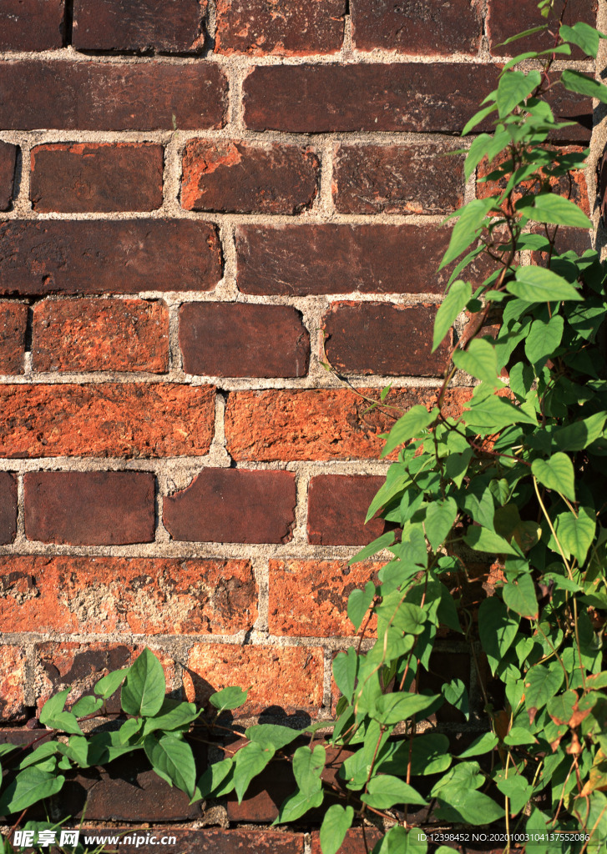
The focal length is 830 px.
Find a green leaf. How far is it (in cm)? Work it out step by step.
Position in the image: (540, 286)
Opposite edges: (508, 282), (579, 294)
Apparent size = √((579 - 508)² + (294 - 282)²) = 72 px
True size ≈ 5.6 cm
Depth = focal length × true size / apparent size = 830 × 5.6 / 72 = 64.6 cm
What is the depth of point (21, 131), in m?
0.83
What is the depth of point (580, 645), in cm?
72.8
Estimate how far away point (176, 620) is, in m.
0.81
